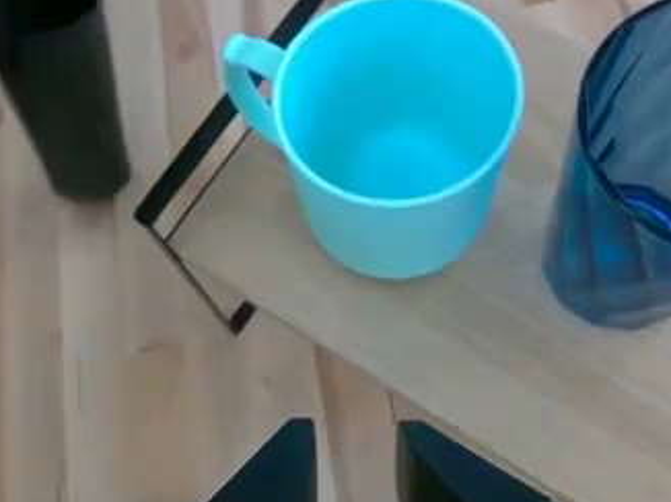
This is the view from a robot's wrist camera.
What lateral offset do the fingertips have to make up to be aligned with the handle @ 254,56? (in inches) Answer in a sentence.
Relative to the jaws, the side-to-side position of the handle @ 254,56 is 1.2 in left.
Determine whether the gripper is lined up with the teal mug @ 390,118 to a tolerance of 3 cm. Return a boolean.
false
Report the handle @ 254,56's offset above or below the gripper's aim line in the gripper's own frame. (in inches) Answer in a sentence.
The gripper's vertical error to the handle @ 254,56, expressed in its own frame, is 2.6 in up.
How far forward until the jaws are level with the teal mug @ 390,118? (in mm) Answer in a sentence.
Looking down the gripper's axis, the fingertips are behind the teal mug @ 390,118 by 215 mm.
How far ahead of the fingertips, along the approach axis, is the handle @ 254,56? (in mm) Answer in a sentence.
To be level with the handle @ 254,56, the gripper must still advance 181 mm.
